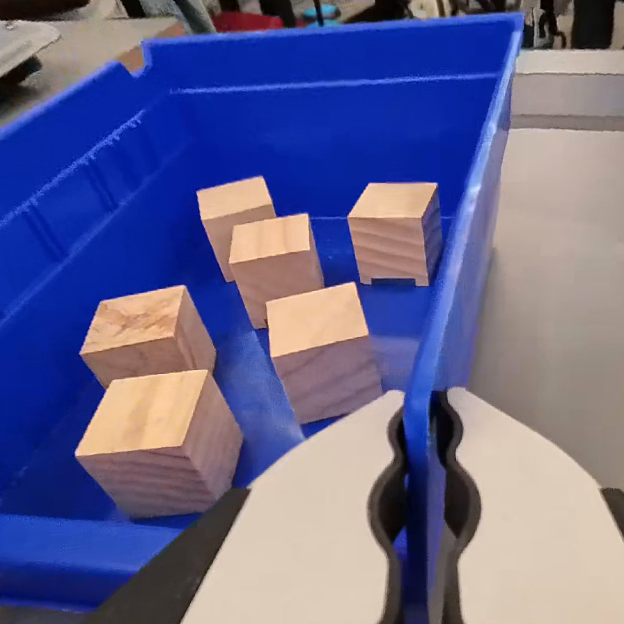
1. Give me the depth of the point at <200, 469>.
It's roughly 8.0in from the lens.
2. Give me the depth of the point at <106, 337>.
It's roughly 10.3in from the lens.
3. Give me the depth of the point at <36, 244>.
It's roughly 11.5in from the lens.
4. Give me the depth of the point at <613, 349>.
It's roughly 10.1in from the lens.
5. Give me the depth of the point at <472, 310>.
It's roughly 8.1in from the lens.
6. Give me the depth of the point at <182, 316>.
It's roughly 10.5in from the lens.
